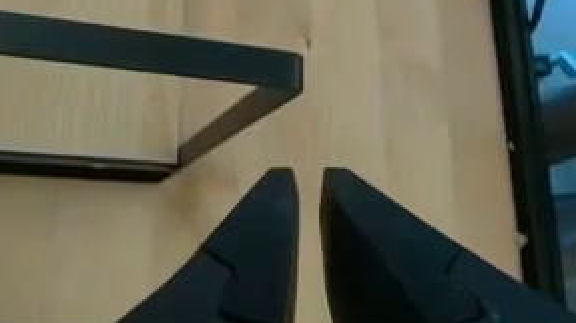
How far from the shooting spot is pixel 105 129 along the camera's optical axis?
283 millimetres

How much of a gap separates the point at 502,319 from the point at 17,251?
0.282 m

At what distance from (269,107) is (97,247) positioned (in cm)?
15.6

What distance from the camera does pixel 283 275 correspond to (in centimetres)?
7.1

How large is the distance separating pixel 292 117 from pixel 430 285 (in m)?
0.310

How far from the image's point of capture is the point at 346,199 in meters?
0.092

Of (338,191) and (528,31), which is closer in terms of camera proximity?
(338,191)

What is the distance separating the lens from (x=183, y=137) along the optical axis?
29.9 centimetres

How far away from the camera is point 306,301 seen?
359 mm

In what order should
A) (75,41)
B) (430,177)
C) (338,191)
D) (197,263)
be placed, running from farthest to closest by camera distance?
(430,177)
(75,41)
(338,191)
(197,263)

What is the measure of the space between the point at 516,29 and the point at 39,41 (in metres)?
0.390

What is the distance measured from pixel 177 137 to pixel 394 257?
0.232m

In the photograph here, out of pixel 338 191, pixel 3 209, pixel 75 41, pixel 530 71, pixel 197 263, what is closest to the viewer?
pixel 197 263

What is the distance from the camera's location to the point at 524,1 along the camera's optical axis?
0.464 meters

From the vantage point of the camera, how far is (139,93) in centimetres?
29.2

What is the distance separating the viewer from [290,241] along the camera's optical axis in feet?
0.266

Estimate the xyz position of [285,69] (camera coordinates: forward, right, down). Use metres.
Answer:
(0.177, -0.001, -0.025)

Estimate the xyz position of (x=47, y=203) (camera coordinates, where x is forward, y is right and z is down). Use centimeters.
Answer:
(31.1, -11.7, 2.0)

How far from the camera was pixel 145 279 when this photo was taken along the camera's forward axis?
326 millimetres

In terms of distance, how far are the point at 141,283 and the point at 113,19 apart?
5.12 inches

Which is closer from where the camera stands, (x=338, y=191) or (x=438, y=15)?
(x=338, y=191)

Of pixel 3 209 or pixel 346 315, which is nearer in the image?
pixel 346 315

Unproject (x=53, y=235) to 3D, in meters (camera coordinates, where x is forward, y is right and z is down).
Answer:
(0.310, -0.113, 0.035)
